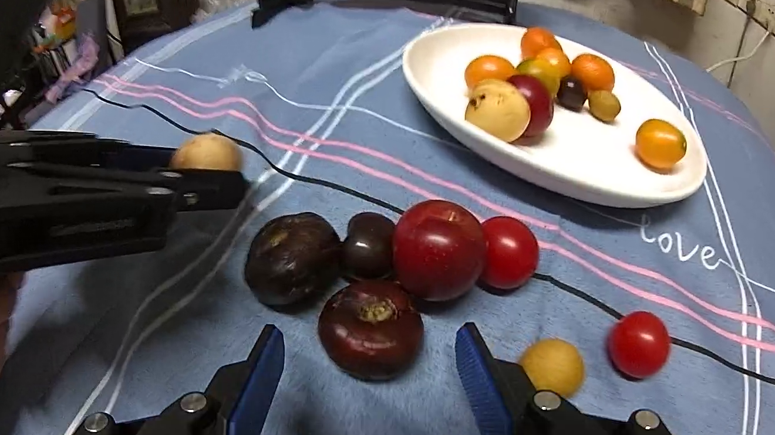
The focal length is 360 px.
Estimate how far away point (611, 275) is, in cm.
15.6
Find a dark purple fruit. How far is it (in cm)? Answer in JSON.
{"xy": [371, 338], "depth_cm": 12.5}
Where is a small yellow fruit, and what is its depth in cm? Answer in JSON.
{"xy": [552, 366], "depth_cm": 11.4}
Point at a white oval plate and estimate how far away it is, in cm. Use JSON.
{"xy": [583, 162], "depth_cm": 21.0}
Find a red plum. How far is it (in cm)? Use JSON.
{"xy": [439, 250], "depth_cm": 12.7}
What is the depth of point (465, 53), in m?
0.30
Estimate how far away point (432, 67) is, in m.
0.27
